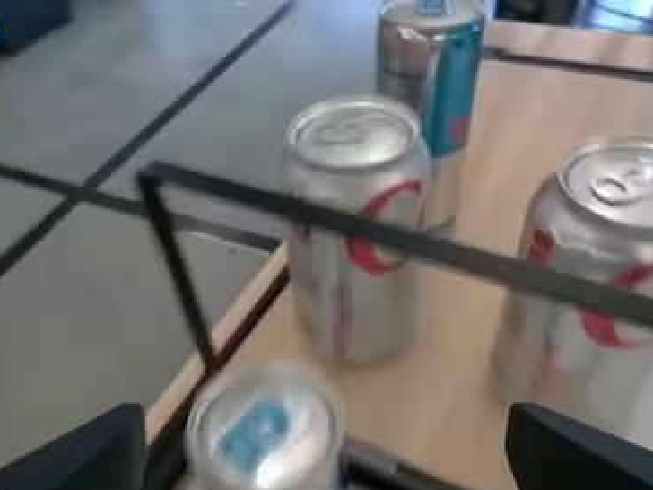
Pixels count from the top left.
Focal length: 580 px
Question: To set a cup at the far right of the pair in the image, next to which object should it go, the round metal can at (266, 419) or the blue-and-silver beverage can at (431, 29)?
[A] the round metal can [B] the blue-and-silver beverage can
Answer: B

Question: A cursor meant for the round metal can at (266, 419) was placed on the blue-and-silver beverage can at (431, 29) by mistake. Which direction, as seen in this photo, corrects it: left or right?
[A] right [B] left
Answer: B

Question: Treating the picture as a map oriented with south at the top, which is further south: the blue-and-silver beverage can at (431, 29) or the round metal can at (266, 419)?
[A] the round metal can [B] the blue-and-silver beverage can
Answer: B

